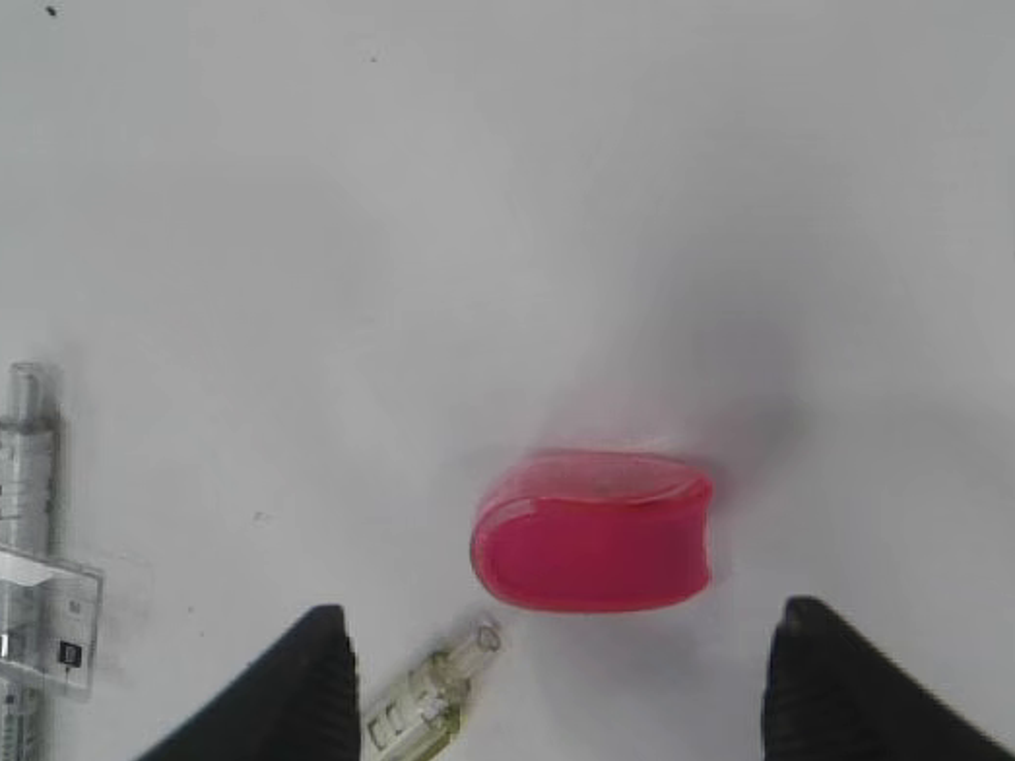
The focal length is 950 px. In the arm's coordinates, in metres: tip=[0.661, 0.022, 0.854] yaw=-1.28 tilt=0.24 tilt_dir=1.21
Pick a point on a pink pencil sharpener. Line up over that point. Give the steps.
Pink pencil sharpener: at (594, 530)
Where the gripper would land: (589, 539)
Error right in the picture ≈ 0.000 m
Error up in the picture ≈ 0.001 m
Picture right, in the arm's axes = (cos(yaw), sin(yaw)) = (cos(-1.28), sin(-1.28)) = (0.287, -0.958)
Picture up, in the arm's axes = (-sin(yaw), cos(yaw)) = (0.958, 0.287)
Move = error right × picture right + error up × picture up = 0.000 × (0.287, -0.958) + 0.001 × (0.958, 0.287) = (0.001, 0.000) m
Target = tip + move = (0.661, 0.022) + (0.001, 0.000) = (0.662, 0.022) m
Length of the move = √(0.001² + 0.000²) = 0.001 m
Lined up already (within 0.02 m)? 0.001 < 0.02, so yes
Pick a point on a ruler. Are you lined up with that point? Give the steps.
Ruler: at (18, 604)
Where the gripper would land: (589, 539)
Error right in the picture ≈ -0.120 m
Error up in the picture ≈ -0.030 m
Picture right, in the arm's axes = (cos(yaw), sin(yaw)) = (cos(-1.28), sin(-1.28)) = (0.287, -0.958)
Picture up, in the arm's axes = (-sin(yaw), cos(yaw)) = (0.958, 0.287)
Move = error right × picture right + error up × picture up = -0.120 × (0.287, -0.958) + (-0.030) × (0.958, 0.287) = (-0.063, 0.106) m
Target = tip + move = (0.661, 0.022) + (-0.063, 0.106) = (0.598, 0.128) m
Length of the move = √((-0.063)² + 0.106²) = 0.123 m
Lined up (within 0.02 m)? 0.123 ≥ 0.02, so no
